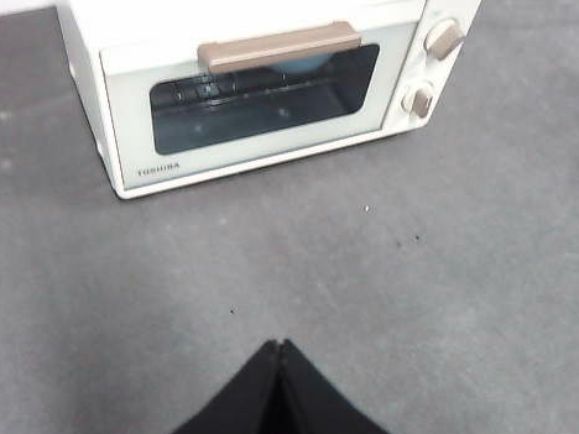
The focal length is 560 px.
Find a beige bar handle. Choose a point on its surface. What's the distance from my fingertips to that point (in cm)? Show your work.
Where the fingertips would meet: pixel (282, 380), depth ≈ 12.3 cm
Beige bar handle: pixel (220, 58), depth ≈ 42.6 cm
Ahead = object depth - fingertip depth = 42.6 - 12.3 = 30.3 cm
Right of the fingertips ≈ -4.4 cm
Down from the fingertips ≈ -17.1 cm
Distance = √(ahead² + right² + down²) = √(30.3² + (-4.4)² + (-17.1)²) = 35.1 cm
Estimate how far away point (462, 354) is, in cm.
51.9
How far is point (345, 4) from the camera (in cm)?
46.5
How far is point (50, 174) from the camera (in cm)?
58.4
